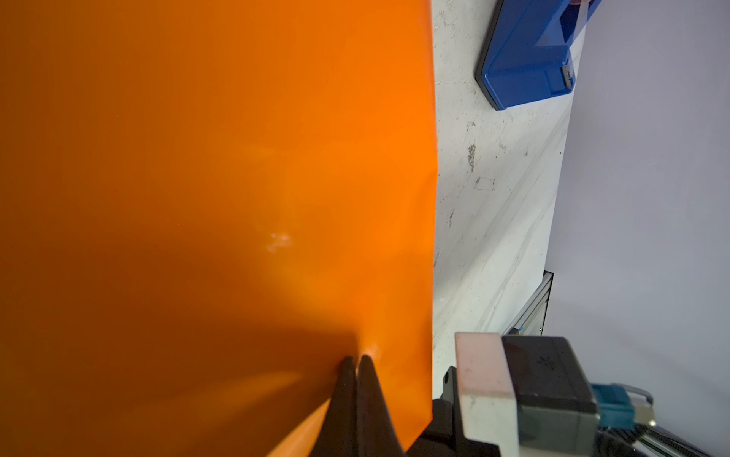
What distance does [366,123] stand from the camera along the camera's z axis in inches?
2.59

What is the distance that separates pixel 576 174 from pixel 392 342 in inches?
23.39

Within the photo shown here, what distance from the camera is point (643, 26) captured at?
398mm

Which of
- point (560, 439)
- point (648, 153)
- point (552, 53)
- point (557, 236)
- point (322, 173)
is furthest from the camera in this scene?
point (557, 236)

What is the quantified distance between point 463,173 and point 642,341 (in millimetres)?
625

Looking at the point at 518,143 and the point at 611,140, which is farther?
the point at 611,140

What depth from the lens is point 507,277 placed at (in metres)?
0.418

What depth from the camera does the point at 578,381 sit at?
94 millimetres

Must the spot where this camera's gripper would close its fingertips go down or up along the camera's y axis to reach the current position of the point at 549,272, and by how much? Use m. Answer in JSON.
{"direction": "down", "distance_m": 0.057}

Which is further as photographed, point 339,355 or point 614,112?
point 614,112

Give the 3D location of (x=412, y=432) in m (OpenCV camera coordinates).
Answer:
(0.028, 0.098, 0.130)

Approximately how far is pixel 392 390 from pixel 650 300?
27.08 inches

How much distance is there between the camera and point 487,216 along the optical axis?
1.066ft

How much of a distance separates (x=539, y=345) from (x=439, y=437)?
85mm

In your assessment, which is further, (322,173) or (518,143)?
(518,143)

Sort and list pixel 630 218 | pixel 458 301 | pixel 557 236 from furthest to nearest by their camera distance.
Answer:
pixel 557 236 → pixel 630 218 → pixel 458 301

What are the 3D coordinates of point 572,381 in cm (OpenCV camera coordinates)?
(7.9, 5.3, 9.4)

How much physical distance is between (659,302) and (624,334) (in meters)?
0.100

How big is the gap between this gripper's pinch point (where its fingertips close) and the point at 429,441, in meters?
0.096

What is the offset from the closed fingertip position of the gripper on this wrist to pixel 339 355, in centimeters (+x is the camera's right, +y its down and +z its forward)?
(-0.6, -0.6, 0.0)

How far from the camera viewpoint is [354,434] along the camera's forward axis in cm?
6.3

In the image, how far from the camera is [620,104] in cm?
43.8

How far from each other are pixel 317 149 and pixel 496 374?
0.107 meters

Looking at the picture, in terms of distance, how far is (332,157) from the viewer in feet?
0.207

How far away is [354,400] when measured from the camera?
7.2 cm

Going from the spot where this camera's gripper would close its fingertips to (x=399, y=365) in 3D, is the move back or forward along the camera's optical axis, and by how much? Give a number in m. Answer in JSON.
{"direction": "forward", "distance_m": 0.024}

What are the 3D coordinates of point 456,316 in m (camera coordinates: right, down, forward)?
(0.124, 0.108, 0.327)
